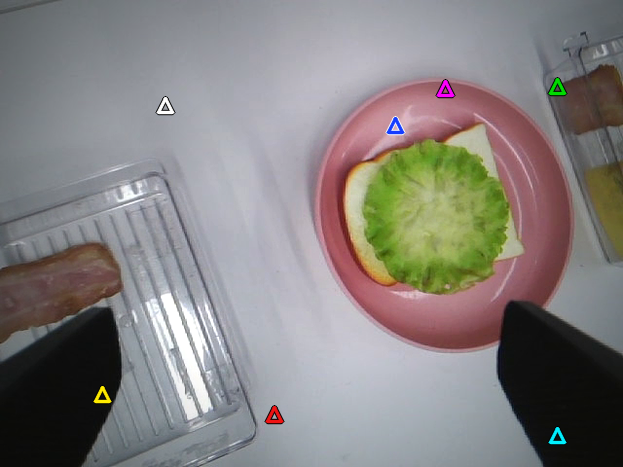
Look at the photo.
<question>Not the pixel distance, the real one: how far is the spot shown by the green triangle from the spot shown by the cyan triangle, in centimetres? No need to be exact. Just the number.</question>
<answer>40</answer>
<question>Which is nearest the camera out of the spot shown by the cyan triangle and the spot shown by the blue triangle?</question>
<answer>spot shown by the cyan triangle</answer>
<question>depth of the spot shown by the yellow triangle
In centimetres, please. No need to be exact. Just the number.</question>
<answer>11</answer>
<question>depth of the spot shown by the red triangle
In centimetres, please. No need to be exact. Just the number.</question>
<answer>39</answer>
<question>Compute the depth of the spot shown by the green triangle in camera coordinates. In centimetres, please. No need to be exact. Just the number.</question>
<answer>45</answer>
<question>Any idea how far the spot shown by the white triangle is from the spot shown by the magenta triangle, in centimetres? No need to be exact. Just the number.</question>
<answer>20</answer>
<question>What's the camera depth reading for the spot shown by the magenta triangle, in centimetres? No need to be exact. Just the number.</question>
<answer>42</answer>
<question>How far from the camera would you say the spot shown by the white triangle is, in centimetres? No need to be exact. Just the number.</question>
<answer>40</answer>
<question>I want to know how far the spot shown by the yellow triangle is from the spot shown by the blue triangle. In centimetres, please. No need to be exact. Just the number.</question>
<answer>34</answer>
